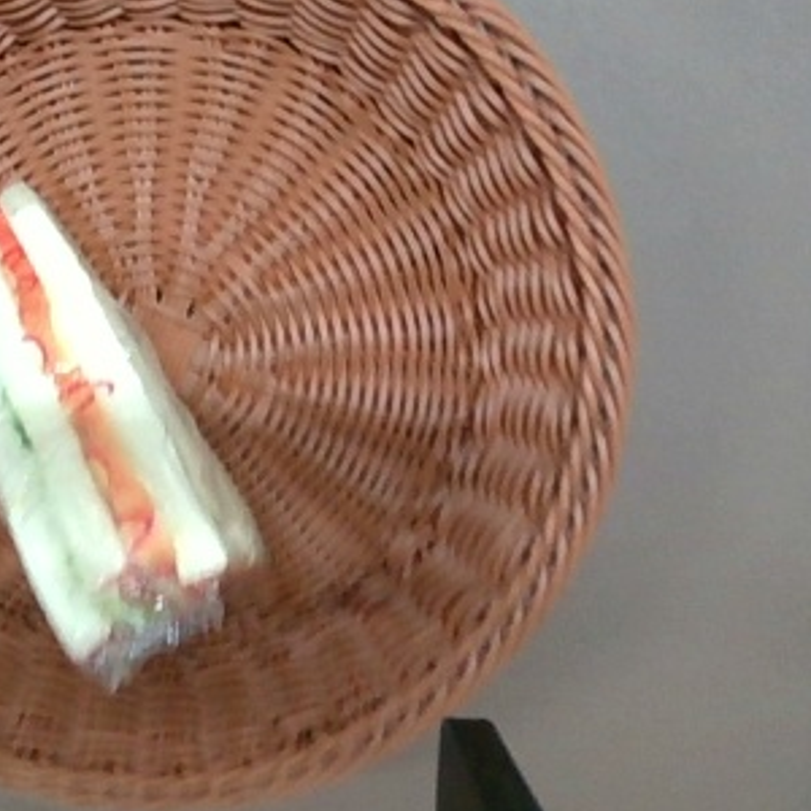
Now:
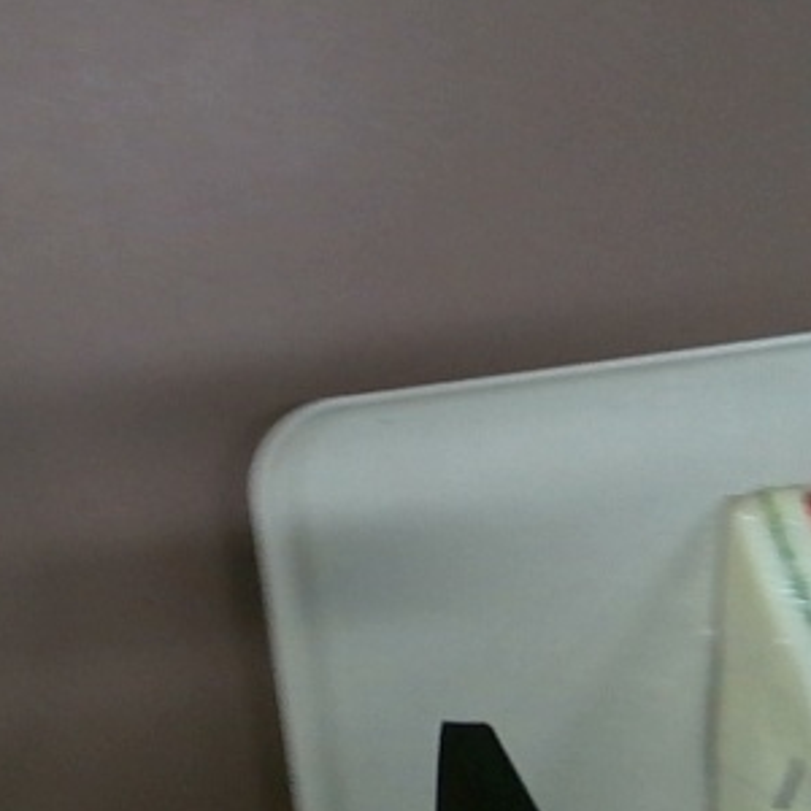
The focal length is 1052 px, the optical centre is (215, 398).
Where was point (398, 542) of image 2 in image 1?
out of view
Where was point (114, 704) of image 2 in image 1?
[760, 560]
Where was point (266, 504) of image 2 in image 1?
out of view
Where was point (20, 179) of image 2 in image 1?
out of view
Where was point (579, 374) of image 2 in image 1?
out of view
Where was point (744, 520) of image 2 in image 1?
out of view
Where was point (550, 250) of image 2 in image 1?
out of view
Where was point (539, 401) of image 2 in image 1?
out of view
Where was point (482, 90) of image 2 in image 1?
out of view
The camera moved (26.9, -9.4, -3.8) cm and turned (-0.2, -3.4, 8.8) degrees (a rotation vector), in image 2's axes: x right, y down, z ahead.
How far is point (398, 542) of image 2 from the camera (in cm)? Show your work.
In image 1: out of view, so can't triangulate
Depth by eye ≈ 39.2 cm
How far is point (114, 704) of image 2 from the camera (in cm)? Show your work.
In image 1: (760, 560)
Lens distortion: small
With the camera's turn undone = (760, 560) rotated by (0.2, 3.4, -8.8) degrees = (860, 469)
Parallax in x = 860 - 114 = 746 px
Pixels from centre = 860 - 215 = 645 px
Depth = (focal length · move right - pixels from centre · move ahead) / parallax = (1052 · 26.9 - 645 · (-3.8)) / 746 = (28298.8 - (-2451)) / 746 = 30749.8 / 746 = 41.2 cm
